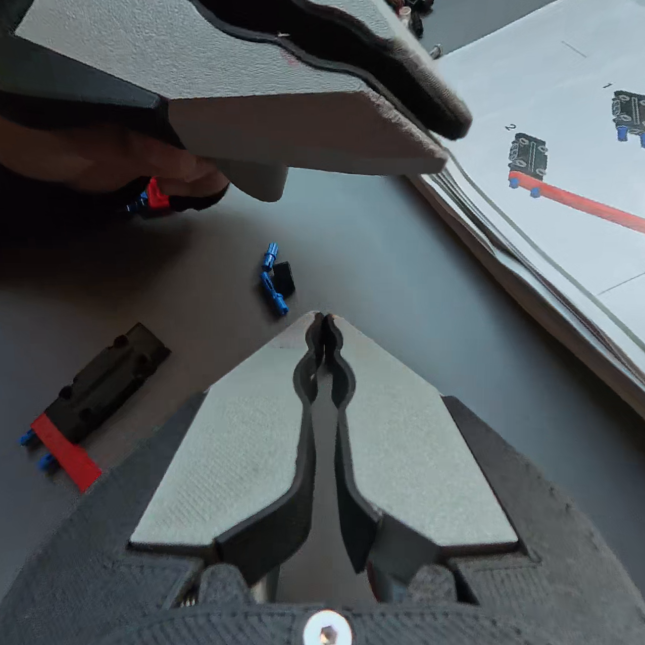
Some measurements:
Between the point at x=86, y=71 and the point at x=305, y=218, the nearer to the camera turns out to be the point at x=86, y=71.
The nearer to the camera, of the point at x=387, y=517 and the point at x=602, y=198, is the point at x=387, y=517.
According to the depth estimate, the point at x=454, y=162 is twenty centimetres from the camera.
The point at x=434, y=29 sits twenty-seven centimetres from the camera.
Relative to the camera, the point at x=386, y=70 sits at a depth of ten centimetres.
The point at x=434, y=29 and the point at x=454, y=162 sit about thirteen centimetres from each other.
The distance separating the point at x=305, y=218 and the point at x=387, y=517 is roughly eighteen centimetres.
